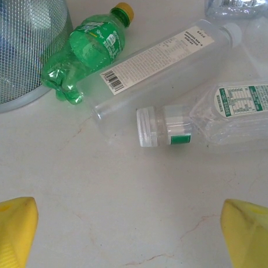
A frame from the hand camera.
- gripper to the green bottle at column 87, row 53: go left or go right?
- Left
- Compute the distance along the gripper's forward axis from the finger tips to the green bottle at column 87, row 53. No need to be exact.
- 8 inches
